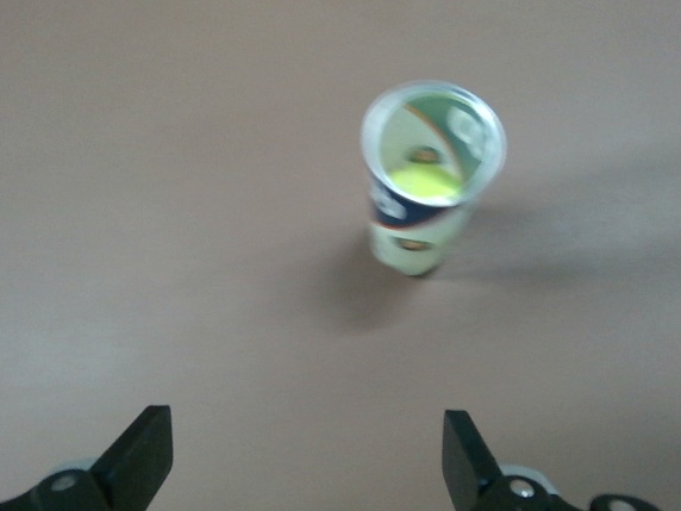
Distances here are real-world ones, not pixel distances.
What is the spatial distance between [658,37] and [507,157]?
0.22 m

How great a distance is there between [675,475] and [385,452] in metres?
0.25

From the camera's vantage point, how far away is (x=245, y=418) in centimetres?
43.2

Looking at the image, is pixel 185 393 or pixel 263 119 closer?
pixel 185 393

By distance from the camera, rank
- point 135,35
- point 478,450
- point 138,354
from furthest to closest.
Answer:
point 135,35 > point 138,354 > point 478,450

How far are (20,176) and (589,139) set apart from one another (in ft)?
2.04

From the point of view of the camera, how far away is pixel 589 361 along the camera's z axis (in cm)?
42.1

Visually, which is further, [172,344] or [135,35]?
[135,35]

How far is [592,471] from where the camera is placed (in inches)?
15.69

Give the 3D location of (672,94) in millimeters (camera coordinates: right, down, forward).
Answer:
(344, -167, 480)

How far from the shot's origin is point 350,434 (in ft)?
1.38

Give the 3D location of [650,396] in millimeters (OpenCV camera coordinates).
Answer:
(277, 126, 410)

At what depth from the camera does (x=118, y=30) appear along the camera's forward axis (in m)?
0.56

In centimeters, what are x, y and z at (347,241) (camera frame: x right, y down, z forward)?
(0.6, -1.4, 46.8)

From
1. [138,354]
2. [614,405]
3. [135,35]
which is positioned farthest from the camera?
[135,35]

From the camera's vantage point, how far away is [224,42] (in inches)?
21.22

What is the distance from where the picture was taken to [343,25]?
532mm

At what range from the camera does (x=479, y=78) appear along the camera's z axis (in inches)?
19.75

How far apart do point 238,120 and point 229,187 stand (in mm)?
79

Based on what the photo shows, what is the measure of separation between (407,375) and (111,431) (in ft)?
0.95

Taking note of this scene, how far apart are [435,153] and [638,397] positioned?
297 millimetres

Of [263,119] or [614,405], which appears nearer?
[614,405]

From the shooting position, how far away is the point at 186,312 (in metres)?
0.46
